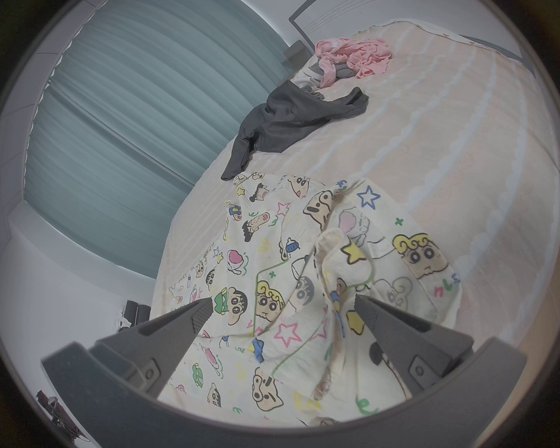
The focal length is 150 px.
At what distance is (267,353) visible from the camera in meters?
0.117

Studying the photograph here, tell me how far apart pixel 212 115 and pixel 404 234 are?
61.99 inches

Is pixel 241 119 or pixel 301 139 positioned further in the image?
pixel 241 119

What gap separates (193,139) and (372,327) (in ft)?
5.317

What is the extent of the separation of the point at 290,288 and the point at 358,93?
1.321 feet

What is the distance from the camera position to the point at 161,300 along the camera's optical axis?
505 mm

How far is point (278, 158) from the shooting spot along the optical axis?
34.5 cm

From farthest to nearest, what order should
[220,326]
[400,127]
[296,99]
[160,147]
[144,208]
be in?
[144,208] > [160,147] > [296,99] > [220,326] > [400,127]

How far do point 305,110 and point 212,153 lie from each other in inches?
52.71

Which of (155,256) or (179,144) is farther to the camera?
(155,256)

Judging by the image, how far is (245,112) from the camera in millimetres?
1204

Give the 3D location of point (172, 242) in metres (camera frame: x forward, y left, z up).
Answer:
(0.785, 0.639, -0.110)

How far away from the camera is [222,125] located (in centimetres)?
119.5

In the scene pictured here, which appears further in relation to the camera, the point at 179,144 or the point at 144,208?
the point at 144,208

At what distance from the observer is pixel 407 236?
107mm

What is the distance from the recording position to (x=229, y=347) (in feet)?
0.527

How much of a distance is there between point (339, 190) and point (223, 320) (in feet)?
0.842

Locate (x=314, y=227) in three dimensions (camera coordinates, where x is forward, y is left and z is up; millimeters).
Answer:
(169, -39, -3)

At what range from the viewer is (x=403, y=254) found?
10.4cm

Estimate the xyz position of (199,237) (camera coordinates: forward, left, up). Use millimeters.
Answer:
(466, 265, -44)

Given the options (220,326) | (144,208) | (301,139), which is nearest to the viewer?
(220,326)

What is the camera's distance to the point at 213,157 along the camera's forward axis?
1.327 meters

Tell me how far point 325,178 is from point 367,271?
5.86 inches
